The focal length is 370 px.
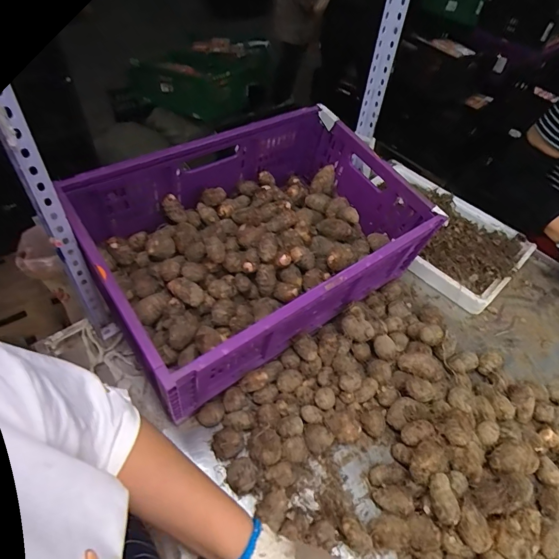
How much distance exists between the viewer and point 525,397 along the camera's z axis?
2.194ft

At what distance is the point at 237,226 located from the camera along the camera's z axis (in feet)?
2.557

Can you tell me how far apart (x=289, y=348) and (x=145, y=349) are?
0.304m

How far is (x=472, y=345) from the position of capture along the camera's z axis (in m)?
0.796

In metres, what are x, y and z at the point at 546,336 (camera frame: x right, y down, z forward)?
(0.598, 0.127, 0.829)

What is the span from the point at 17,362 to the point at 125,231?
61.5cm

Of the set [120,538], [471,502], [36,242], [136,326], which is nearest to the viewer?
[120,538]

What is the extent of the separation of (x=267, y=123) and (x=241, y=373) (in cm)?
50.9

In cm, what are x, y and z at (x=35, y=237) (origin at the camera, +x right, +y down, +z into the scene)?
(-72.4, -12.5, 109.7)

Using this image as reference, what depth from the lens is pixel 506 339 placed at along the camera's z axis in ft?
2.663

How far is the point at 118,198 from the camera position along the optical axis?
69.2cm

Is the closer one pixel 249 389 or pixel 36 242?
pixel 249 389

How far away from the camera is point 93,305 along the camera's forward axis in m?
0.677

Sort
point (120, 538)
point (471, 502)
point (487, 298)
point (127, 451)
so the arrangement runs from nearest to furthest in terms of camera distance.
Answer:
point (120, 538)
point (127, 451)
point (471, 502)
point (487, 298)

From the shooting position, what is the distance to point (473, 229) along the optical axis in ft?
3.067

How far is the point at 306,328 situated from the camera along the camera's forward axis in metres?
0.726

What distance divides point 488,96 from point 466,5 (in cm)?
52.5

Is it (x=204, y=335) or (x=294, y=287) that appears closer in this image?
(x=204, y=335)

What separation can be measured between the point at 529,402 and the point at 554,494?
0.469 feet

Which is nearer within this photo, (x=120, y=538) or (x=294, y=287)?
(x=120, y=538)

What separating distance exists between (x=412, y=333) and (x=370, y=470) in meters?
0.285

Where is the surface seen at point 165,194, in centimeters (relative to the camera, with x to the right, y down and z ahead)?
(-23.3, -17.3, 75.4)

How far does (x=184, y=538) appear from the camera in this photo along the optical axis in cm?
35.4
